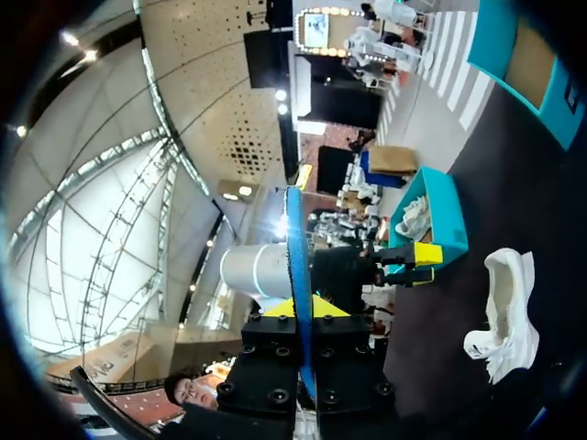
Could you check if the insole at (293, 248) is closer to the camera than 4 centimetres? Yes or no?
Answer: No
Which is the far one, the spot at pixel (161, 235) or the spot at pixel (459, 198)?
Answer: The spot at pixel (161, 235)
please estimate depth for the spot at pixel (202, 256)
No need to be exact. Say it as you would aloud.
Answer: Five hundred fifty-four centimetres
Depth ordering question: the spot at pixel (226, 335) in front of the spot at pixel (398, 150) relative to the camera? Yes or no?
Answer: No
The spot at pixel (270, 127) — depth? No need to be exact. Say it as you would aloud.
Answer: Five hundred ninety-one centimetres
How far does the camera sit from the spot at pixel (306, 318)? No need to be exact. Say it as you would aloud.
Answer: Nine centimetres
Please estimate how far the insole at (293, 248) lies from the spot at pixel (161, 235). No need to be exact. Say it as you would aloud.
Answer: Five hundred sixty-one centimetres
